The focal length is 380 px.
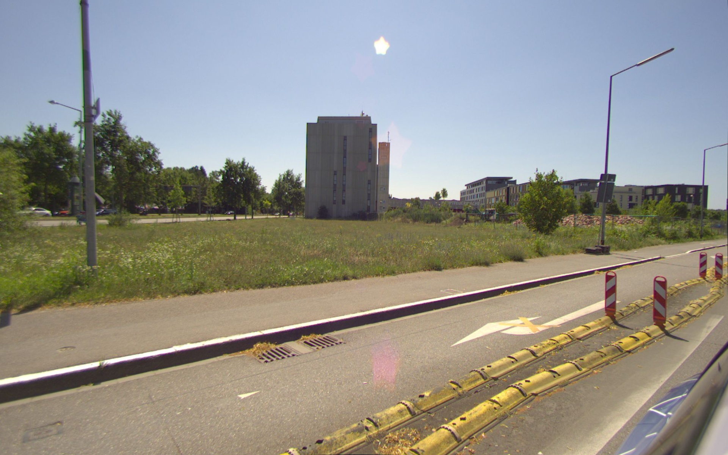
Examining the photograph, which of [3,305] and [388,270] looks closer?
[3,305]

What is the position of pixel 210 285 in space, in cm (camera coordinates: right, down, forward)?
(-270, 108, 682)

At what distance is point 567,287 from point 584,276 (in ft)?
7.89

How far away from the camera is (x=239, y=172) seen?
65.1m

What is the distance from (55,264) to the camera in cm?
664

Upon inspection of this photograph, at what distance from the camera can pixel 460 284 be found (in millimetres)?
8123

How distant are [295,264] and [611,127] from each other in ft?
57.6

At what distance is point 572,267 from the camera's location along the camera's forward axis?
11628mm

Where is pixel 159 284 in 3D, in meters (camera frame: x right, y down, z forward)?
(-3.50, 1.03, 6.59)

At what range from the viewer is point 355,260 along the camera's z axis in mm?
9826

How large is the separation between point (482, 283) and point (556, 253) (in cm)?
872

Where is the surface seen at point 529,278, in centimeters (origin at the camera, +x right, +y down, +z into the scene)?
(421, 131, 927)

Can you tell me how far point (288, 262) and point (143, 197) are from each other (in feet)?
110

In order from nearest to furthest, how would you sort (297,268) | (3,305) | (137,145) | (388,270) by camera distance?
(3,305) < (297,268) < (388,270) < (137,145)

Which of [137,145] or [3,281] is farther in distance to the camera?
[137,145]

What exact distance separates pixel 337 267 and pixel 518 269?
5480 mm

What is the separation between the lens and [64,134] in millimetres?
56670

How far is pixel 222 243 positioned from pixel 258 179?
65.4 m

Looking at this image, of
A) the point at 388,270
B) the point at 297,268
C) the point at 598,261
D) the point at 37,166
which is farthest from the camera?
the point at 37,166

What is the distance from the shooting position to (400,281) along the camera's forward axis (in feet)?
27.0

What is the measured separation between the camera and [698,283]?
31.9 feet

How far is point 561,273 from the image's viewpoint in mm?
10261

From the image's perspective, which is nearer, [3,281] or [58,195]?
[3,281]
